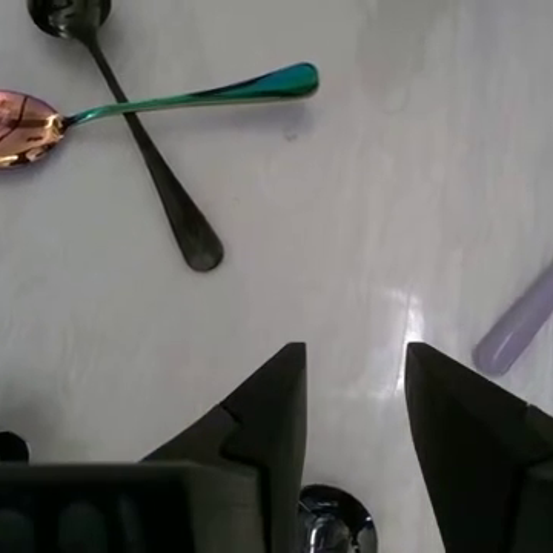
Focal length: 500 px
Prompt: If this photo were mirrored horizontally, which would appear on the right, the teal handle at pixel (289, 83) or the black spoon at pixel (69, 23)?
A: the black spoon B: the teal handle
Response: A

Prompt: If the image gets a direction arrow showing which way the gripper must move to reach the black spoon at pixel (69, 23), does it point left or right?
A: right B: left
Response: B

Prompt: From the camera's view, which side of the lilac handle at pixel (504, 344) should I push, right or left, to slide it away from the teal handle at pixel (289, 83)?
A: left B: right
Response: A

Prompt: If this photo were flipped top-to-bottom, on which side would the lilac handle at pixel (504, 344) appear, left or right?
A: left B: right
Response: B

